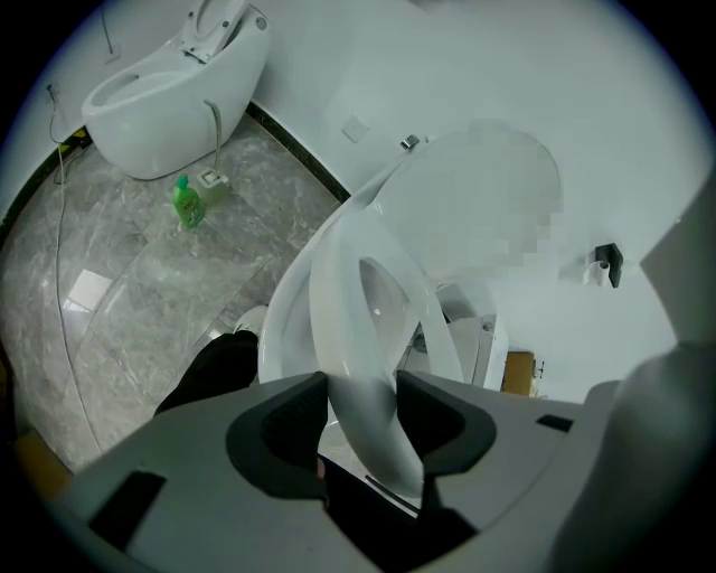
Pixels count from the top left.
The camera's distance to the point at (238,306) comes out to 534 millimeters.
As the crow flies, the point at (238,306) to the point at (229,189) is 494 millimeters.
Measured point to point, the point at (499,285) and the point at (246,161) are 1385 millimeters apart.
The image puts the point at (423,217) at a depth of 372 millimeters.
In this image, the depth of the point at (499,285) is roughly 730 millimeters.
